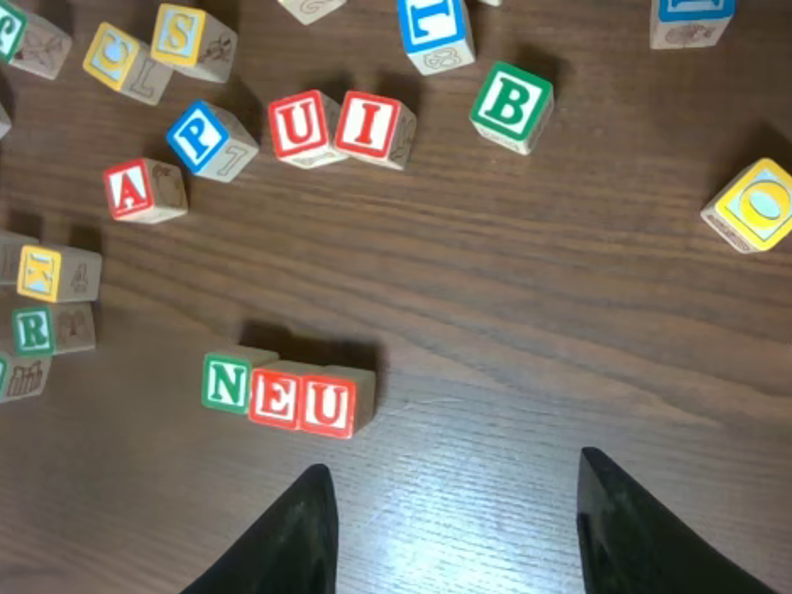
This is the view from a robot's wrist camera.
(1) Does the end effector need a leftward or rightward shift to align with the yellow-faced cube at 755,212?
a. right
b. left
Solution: a.
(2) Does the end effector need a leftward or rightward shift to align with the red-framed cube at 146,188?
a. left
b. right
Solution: a.
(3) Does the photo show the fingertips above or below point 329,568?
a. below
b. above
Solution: b.
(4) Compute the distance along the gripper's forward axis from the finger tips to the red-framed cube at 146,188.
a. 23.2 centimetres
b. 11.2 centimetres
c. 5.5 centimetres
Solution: a.
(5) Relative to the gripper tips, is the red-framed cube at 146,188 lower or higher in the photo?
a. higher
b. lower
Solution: a.
